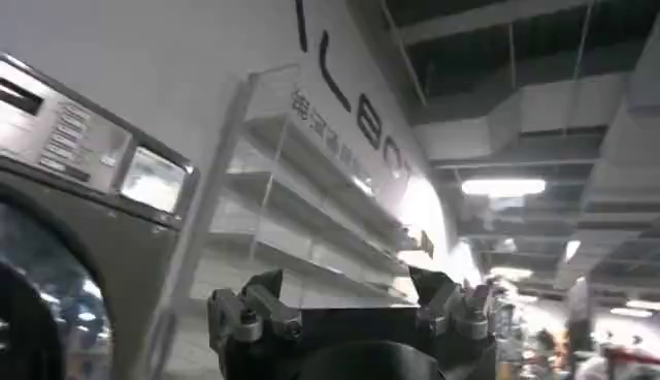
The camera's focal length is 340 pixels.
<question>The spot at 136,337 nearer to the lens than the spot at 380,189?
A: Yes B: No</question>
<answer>A</answer>
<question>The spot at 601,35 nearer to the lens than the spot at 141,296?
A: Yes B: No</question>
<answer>B</answer>
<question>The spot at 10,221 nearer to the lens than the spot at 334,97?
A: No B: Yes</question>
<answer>B</answer>
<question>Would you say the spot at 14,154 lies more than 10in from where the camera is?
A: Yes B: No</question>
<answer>A</answer>
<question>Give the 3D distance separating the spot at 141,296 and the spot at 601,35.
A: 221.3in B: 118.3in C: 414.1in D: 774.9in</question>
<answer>A</answer>
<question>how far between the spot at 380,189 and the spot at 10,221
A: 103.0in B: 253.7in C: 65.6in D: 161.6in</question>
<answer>D</answer>
